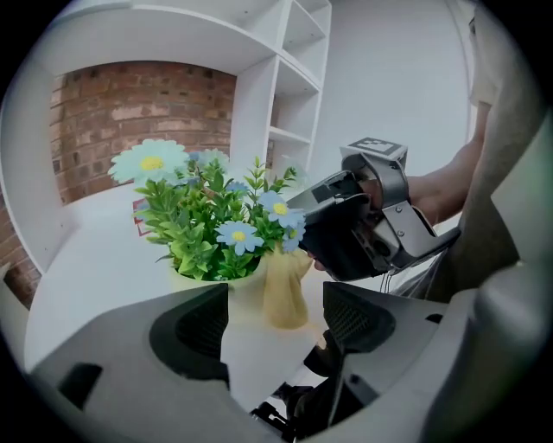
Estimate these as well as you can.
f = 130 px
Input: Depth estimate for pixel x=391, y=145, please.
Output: about 4.5 inches
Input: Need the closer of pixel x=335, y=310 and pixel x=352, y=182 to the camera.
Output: pixel x=335, y=310
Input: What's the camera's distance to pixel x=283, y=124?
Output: about 23.2 inches
